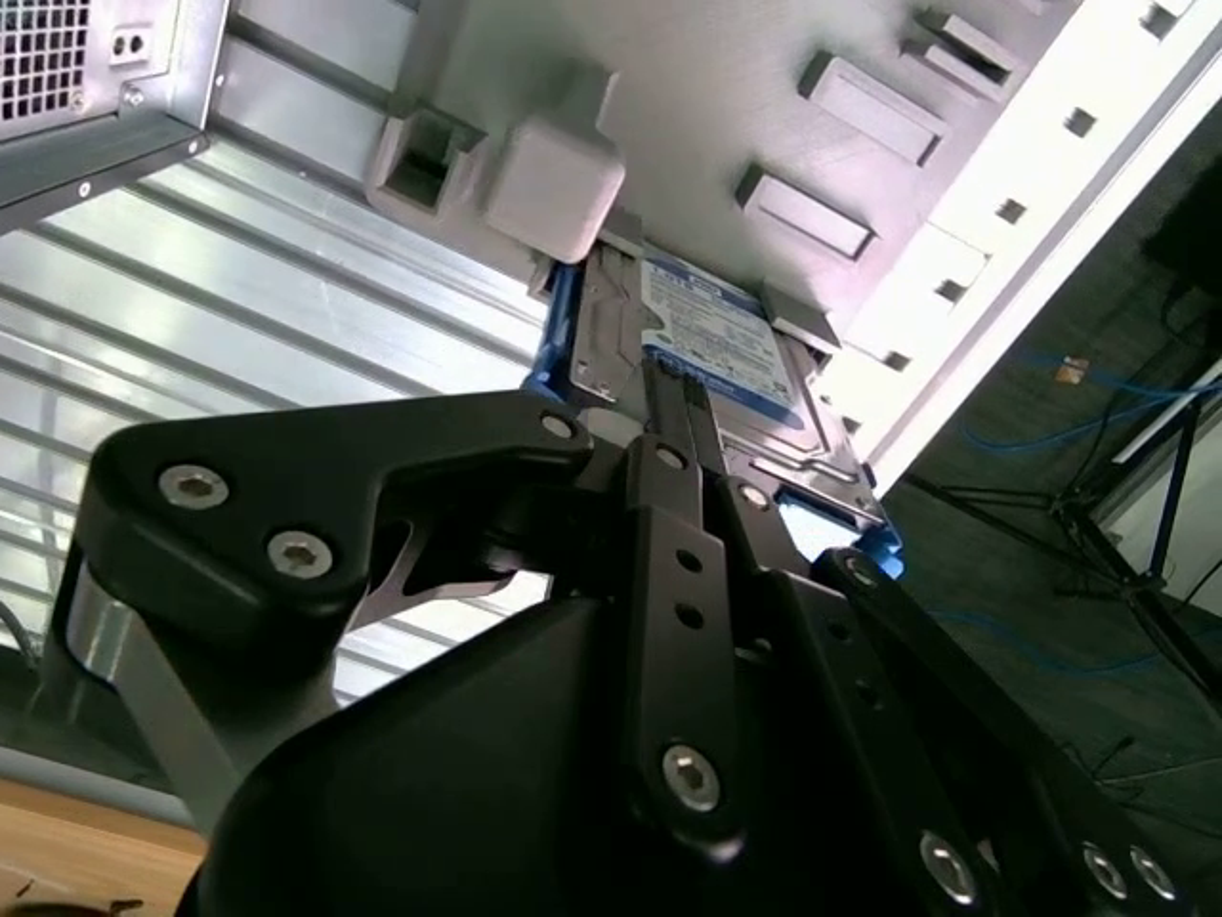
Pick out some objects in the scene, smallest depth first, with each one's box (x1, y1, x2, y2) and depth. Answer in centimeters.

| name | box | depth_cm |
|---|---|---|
| black metal stand | [903, 394, 1222, 714] | 115.4 |
| blue cable | [1023, 353, 1222, 399] | 124.7 |
| blue cable | [930, 611, 1222, 678] | 157.1 |

